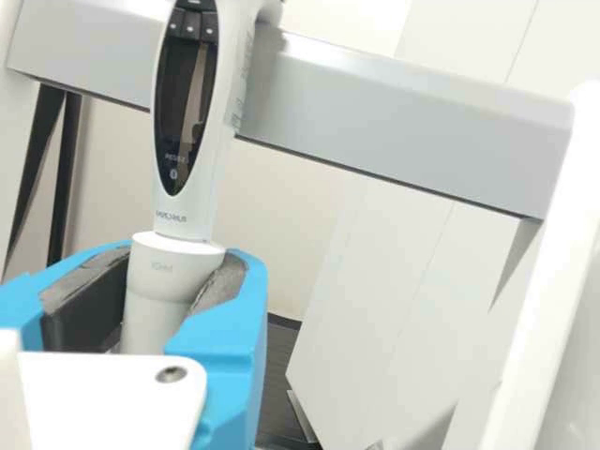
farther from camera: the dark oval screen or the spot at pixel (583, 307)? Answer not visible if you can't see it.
the spot at pixel (583, 307)

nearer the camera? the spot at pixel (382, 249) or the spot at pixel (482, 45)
the spot at pixel (482, 45)

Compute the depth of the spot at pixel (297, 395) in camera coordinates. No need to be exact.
463 millimeters

